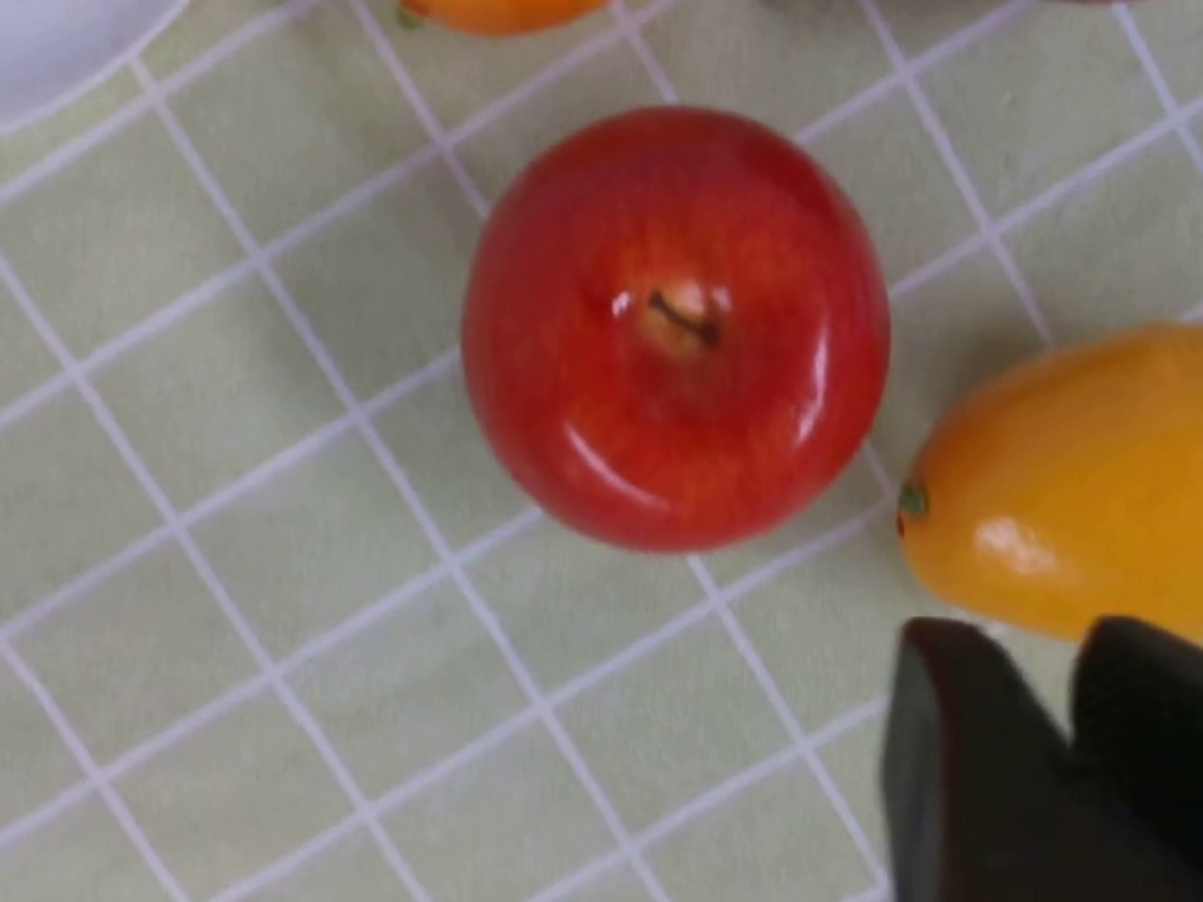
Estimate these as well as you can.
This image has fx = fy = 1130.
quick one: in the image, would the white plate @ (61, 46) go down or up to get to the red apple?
down
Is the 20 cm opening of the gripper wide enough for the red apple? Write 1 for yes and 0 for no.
1
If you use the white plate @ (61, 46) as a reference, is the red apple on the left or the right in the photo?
right
